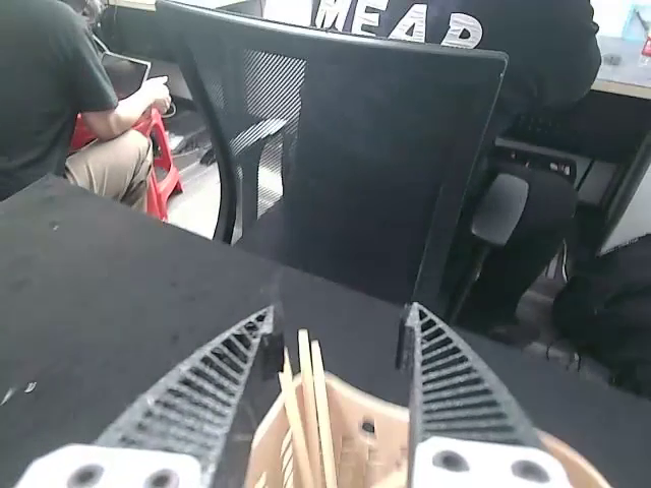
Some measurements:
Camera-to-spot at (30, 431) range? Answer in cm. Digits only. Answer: 35.9
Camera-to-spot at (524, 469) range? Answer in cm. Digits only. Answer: 7.4
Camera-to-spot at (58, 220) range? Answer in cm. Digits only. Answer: 56.5
